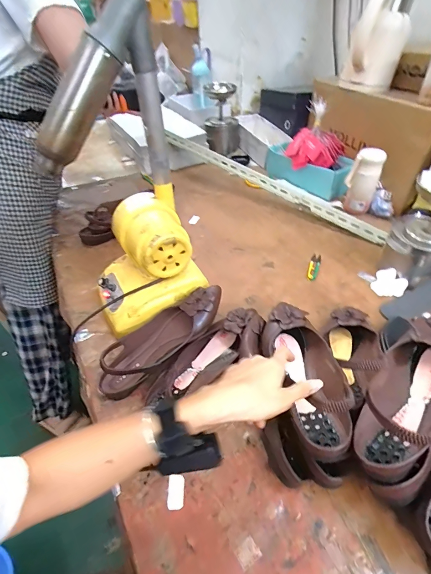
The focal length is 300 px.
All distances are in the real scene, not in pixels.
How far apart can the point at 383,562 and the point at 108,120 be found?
1541mm

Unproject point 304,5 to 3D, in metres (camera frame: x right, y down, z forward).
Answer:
(0.334, -1.057, 1.142)

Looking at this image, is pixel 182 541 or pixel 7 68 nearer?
pixel 182 541

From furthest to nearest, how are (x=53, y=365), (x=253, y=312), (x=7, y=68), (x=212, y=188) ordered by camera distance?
(x=212, y=188), (x=53, y=365), (x=7, y=68), (x=253, y=312)

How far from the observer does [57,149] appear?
0.464 metres

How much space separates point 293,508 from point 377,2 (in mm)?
1072

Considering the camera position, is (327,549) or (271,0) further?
(271,0)

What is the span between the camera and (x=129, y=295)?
0.592 m

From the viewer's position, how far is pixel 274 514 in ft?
1.267

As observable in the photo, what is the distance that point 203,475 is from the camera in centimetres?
42.7

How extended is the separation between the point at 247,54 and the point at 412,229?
101.4 centimetres

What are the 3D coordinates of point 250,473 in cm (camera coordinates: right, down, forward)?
(5.0, 26.2, 42.5)

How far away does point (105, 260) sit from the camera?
789 millimetres

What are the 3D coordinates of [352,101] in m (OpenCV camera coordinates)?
(0.439, -0.593, 0.968)

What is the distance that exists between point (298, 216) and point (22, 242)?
0.778 metres

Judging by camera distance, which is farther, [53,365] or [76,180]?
[76,180]

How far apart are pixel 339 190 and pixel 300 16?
0.765 m

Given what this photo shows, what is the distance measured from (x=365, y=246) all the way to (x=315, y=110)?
442 mm

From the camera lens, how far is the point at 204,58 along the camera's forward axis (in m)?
1.291

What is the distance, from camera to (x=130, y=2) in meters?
0.402

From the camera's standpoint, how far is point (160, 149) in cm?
55.9

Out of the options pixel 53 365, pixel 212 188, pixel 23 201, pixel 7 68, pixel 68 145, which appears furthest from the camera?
pixel 212 188

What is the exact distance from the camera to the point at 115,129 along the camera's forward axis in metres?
1.308
